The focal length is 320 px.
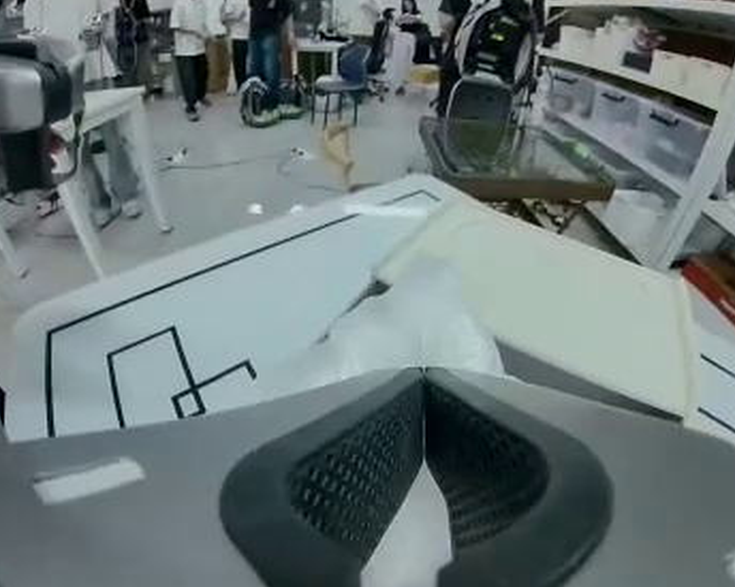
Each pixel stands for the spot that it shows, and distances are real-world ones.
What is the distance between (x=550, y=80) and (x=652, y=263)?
1.59 meters

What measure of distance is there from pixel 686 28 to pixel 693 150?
118.7 centimetres

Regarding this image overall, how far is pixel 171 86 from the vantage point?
371.9cm

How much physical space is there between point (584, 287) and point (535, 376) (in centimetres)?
9.4

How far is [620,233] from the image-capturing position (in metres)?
1.45

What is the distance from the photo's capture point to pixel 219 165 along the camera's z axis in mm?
2288

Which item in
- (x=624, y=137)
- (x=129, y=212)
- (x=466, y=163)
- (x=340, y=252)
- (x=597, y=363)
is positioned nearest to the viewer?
(x=597, y=363)

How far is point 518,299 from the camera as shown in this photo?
23.2 centimetres

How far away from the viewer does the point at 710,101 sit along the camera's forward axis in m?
0.76

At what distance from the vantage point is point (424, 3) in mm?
4012

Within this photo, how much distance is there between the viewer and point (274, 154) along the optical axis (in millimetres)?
2455

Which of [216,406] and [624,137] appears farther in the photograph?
[624,137]

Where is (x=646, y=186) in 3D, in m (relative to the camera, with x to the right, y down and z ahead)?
(1.703, -0.566, 1.449)

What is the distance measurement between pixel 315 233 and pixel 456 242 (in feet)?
0.62

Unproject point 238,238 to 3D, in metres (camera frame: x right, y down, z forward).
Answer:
(-0.158, -0.062, 0.386)

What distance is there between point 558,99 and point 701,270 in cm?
162.8

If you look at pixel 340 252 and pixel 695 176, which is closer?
pixel 340 252

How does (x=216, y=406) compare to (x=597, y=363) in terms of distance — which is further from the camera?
(x=216, y=406)

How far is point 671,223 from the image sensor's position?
43.85 inches

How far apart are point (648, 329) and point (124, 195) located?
8.046 ft

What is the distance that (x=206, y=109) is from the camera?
324.9cm

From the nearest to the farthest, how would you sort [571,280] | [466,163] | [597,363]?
[597,363]
[571,280]
[466,163]

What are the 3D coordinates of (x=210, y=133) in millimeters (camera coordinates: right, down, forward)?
(-1553, -1425, 2728)
